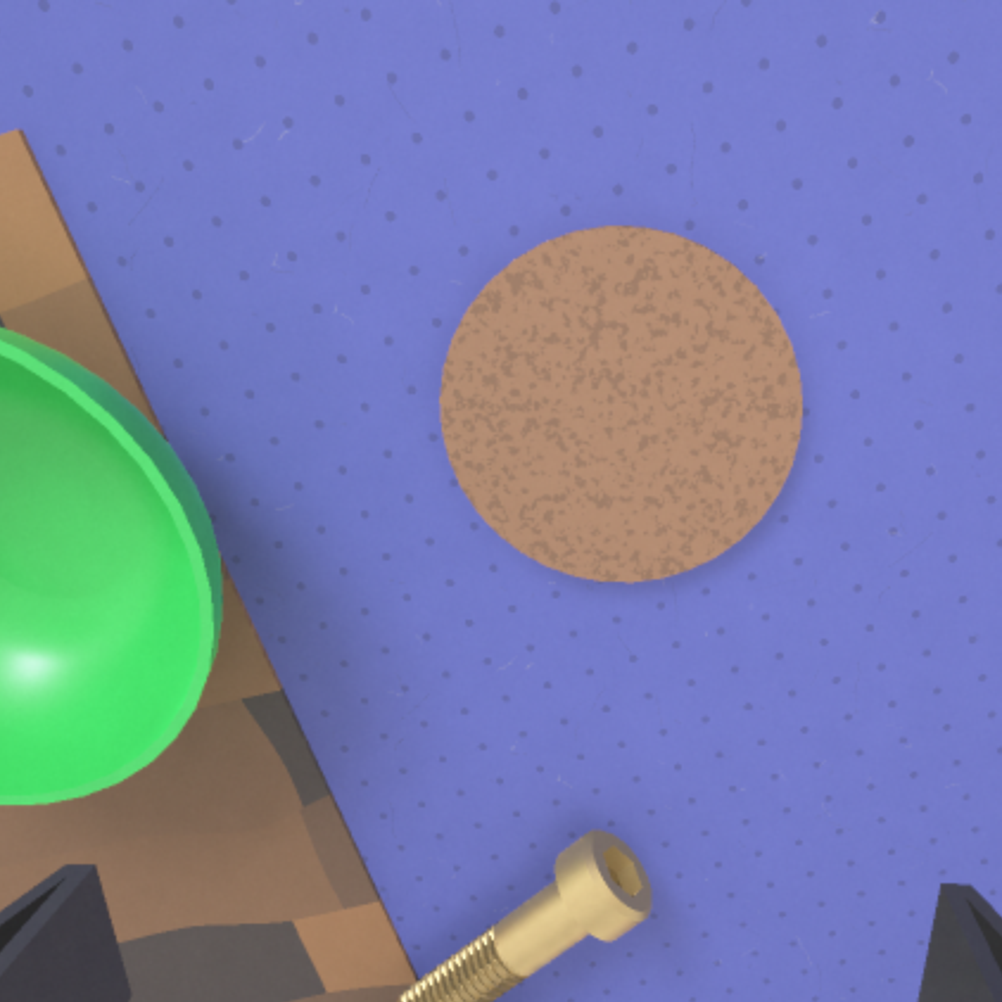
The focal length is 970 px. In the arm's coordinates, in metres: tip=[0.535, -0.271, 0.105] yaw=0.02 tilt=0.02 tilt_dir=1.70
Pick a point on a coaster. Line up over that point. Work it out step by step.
Coaster: at (620, 404)
Spot straight below the gripper: (599, 426)
Offset right in the picture: about 0.006 m
Offset up in the picture: about 0.006 m
Picture right, in the arm's axes = (cos(yaw), sin(yaw)) = (cos(0.02), sin(0.02)) = (1.000, 0.020)
Picture up, in the arm's axes = (-sin(yaw), cos(yaw)) = (-0.020, 1.000)
Move = offset right * picture right + offset up * picture up = 0.006 * (1.000, 0.020) + 0.006 * (-0.020, 1.000) = (0.006, 0.006) m
New position = tip + move = (0.535, -0.271) + (0.006, 0.006) = (0.541, -0.265) m
Distance to move = sqrt(0.006^2 + 0.006^2) = 0.008 m
Lined up before moving (within 0.02 m)? 0.008 < 0.02, so yes
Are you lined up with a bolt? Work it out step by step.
Bolt: at (533, 936)
Spot straight below the gripper: (599, 426)
Offset right in the picture: about -0.018 m
Offset up in the picture: about -0.155 m
Picture right, in the arm's axes = (cos(yaw), sin(yaw)) = (cos(0.02), sin(0.02)) = (1.000, 0.020)
Picture up, in the arm's axes = (-sin(yaw), cos(yaw)) = (-0.020, 1.000)
Move = offset right * picture right + offset up * picture up = -0.018 * (1.000, 0.020) + (-0.155) * (-0.020, 1.000) = (-0.015, -0.155) m
New position = tip + move = (0.535, -0.271) + (-0.015, -0.155) = (0.520, -0.426) m
Distance to move = sqrt((-0.015)^2 + (-0.155)^2) = 0.156 m
Lined up (within 0.02 m)? 0.156 >= 0.02, so no
